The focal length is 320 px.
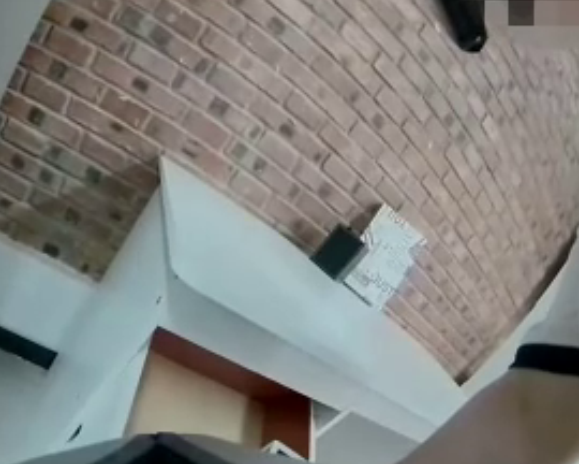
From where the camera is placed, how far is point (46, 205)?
0.640 m

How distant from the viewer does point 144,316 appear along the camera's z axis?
11.54 inches

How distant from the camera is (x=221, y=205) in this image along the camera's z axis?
66.2cm

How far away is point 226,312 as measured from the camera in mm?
246

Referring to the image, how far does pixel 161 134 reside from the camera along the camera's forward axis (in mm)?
718

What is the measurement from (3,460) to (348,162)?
46.92 inches

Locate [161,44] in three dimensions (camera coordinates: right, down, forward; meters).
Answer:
(-0.250, -0.432, 0.649)

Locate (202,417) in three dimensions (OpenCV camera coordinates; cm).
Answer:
(-11.1, 27.5, 42.2)

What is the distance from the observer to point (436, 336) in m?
1.440

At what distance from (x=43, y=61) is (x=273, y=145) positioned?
58.4 cm

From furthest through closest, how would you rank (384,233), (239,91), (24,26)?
(384,233) → (239,91) → (24,26)

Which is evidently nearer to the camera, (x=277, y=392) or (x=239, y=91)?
(x=277, y=392)

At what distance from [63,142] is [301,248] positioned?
70.8 cm

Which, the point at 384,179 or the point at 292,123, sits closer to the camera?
the point at 292,123

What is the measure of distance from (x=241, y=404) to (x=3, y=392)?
0.690m

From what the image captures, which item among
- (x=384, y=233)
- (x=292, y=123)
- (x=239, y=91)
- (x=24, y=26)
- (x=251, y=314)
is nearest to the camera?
(x=251, y=314)

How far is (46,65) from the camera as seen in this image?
0.546m

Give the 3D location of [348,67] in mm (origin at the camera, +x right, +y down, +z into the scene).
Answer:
(170, -416, 853)

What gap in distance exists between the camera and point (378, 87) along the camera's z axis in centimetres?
90.7

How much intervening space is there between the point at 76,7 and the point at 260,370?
79.3 centimetres

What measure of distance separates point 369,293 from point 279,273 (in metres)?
0.563

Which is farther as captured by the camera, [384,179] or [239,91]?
[384,179]

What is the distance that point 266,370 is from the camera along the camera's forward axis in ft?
1.069
